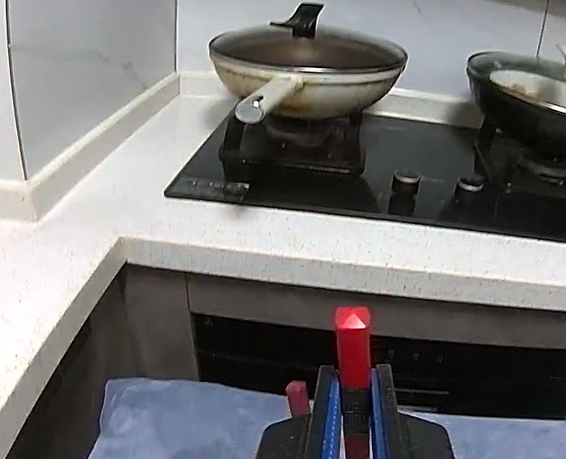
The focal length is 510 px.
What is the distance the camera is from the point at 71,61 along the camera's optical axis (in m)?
0.67

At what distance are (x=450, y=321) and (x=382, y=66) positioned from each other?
0.39m

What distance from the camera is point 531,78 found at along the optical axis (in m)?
0.84

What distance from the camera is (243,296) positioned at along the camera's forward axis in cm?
65.0

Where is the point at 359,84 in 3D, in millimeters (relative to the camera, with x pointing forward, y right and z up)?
(706, 106, 211)

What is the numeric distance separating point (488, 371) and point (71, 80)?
0.74m

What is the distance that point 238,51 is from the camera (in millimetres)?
745

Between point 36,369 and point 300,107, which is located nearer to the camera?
point 36,369

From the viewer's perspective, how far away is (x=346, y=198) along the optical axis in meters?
0.71

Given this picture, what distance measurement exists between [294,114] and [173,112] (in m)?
0.36

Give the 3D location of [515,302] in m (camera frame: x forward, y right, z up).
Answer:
(0.577, 0.287, -0.091)

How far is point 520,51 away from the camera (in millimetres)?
956

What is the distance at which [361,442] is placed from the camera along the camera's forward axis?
12.1 centimetres

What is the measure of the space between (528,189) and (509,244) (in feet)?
0.58

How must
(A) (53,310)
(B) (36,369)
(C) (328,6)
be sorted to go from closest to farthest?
(B) (36,369) → (A) (53,310) → (C) (328,6)

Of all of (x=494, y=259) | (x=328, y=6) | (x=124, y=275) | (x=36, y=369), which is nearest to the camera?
(x=36, y=369)

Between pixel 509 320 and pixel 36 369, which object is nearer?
pixel 36 369

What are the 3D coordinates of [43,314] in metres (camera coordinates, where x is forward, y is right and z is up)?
(0.481, -0.252, -0.085)

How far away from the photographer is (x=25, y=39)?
552 mm

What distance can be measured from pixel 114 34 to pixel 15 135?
0.987 feet

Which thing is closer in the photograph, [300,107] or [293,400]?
[293,400]

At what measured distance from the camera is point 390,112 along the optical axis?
1.05 metres

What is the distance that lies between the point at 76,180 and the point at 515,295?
2.093 feet
